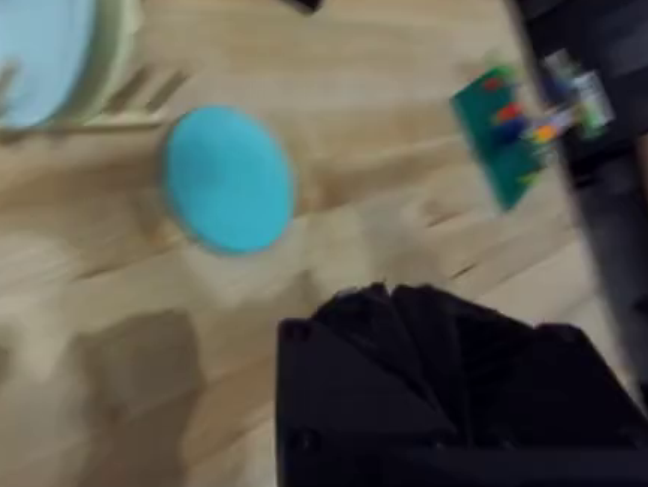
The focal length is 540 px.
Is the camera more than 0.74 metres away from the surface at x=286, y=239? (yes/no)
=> No.
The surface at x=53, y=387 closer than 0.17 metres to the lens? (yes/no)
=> No.
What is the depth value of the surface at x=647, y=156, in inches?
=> Depth: 65.8 inches.
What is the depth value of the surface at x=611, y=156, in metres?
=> Somewhere near 1.676 metres.
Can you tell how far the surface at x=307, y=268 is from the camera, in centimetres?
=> 45.1 centimetres, roughly.
